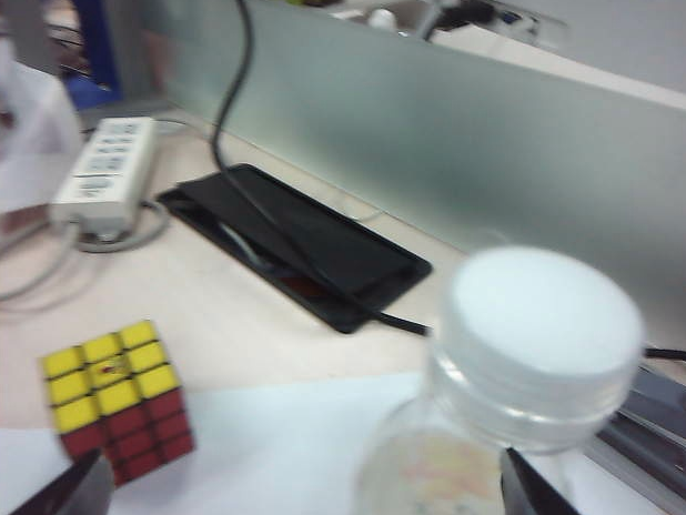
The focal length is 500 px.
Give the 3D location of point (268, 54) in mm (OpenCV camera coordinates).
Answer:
(-75, -203, 510)

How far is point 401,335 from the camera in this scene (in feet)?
1.205

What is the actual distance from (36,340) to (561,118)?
39.0 centimetres

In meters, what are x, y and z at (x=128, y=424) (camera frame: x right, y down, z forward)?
(-0.107, 0.083, 0.255)

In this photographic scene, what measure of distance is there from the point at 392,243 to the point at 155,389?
25.1 cm

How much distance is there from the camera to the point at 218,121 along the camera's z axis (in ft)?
1.424

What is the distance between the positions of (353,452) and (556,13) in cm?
40.0

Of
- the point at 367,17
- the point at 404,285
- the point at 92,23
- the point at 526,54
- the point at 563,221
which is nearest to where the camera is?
the point at 563,221

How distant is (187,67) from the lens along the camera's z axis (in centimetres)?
62.9

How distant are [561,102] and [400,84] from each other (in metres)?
0.135

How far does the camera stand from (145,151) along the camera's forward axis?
516mm

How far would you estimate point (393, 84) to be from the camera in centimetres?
42.0

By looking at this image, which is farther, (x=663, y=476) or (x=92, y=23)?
(x=92, y=23)

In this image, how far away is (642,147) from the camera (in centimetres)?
30.7

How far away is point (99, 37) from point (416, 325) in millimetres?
558

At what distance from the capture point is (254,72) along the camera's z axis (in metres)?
0.540

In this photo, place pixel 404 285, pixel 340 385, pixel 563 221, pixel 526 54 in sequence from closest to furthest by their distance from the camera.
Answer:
pixel 340 385, pixel 563 221, pixel 404 285, pixel 526 54

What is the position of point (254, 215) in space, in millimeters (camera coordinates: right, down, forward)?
(-81, -38, 467)

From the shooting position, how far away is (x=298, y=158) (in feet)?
1.832

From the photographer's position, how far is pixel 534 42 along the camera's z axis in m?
0.466

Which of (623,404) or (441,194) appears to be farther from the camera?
(441,194)

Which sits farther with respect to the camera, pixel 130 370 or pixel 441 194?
pixel 441 194

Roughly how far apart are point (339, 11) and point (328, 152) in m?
0.437
